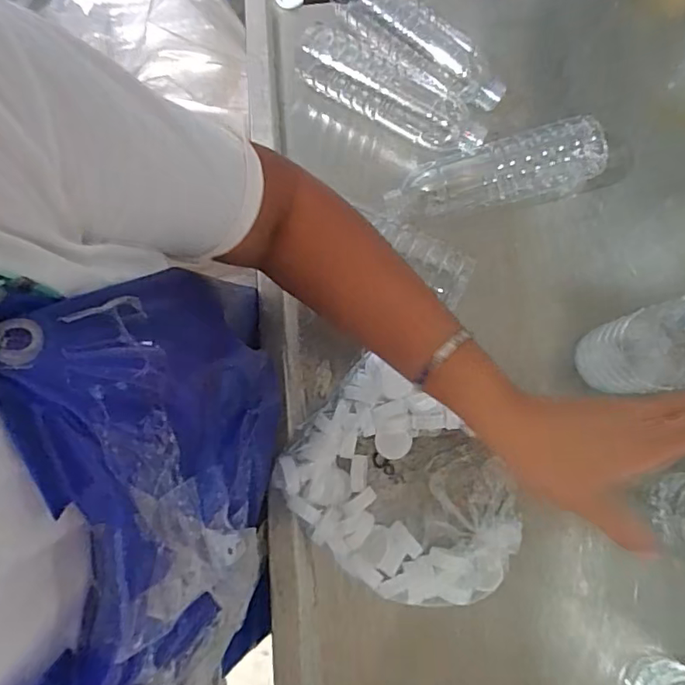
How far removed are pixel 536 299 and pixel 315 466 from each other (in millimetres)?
258

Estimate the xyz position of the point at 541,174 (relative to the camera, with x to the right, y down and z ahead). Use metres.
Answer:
(0.194, -0.165, 0.477)

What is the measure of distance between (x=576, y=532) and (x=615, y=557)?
0.111 ft

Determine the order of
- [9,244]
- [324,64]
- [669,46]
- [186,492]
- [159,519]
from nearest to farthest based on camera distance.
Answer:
[9,244]
[159,519]
[186,492]
[324,64]
[669,46]

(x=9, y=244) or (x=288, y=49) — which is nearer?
(x=9, y=244)

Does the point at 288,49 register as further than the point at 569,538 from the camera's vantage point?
Yes

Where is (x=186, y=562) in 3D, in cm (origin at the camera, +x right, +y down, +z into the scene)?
(-6.5, 9.1, 23.0)

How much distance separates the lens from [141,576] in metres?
0.21

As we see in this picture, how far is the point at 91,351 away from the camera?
20.6cm

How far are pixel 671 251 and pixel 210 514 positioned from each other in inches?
17.88

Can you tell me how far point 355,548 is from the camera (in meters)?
0.44

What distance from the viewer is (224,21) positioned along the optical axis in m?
0.87

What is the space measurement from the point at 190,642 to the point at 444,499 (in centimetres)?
24.0

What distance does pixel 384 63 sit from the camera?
494mm

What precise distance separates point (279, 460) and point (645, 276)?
0.38 metres

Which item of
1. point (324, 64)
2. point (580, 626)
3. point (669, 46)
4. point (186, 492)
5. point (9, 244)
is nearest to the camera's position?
point (9, 244)

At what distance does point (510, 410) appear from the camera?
33.0cm

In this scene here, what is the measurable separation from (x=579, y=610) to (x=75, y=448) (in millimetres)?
426

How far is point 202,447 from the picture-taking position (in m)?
0.27

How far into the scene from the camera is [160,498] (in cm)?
22.4

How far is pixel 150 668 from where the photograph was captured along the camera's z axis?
239 mm

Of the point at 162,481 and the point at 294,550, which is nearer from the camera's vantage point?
the point at 162,481

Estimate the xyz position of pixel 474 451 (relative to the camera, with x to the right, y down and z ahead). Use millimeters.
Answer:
(119, 95, 466)
